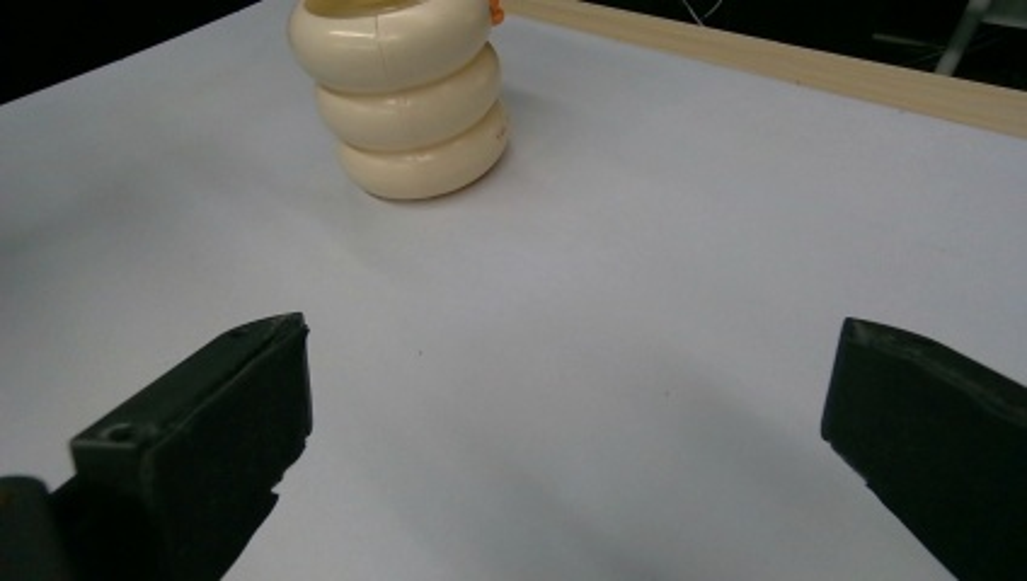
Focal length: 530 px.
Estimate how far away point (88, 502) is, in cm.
5.4
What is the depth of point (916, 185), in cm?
26.2
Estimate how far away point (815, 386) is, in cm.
19.5
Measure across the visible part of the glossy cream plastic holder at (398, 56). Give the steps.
Real size ≈ 9.4 cm
Edge pixels: (316, 99), (497, 99)
Apparent size = 497 − 316 = 181 px
